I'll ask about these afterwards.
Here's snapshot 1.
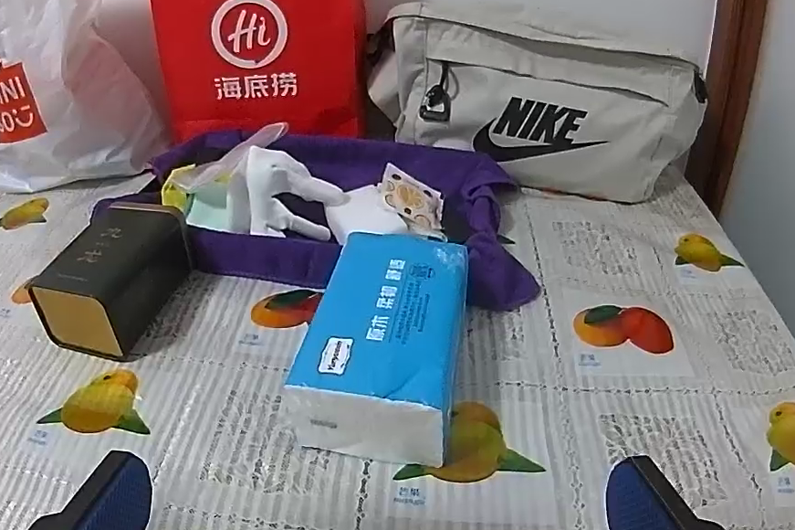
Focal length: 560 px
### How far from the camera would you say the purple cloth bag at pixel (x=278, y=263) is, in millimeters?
454mm

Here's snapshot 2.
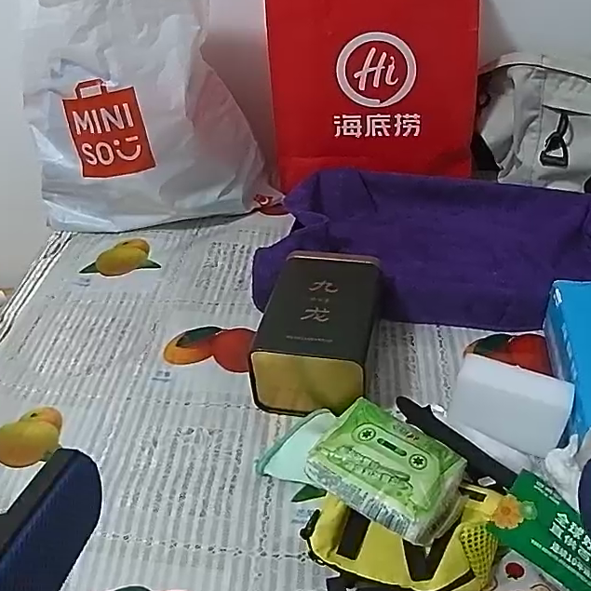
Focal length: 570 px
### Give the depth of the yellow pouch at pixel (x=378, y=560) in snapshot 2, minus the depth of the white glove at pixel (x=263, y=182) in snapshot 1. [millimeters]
-174mm

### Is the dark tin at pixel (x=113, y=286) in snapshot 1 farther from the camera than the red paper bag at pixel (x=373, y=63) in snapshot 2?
no

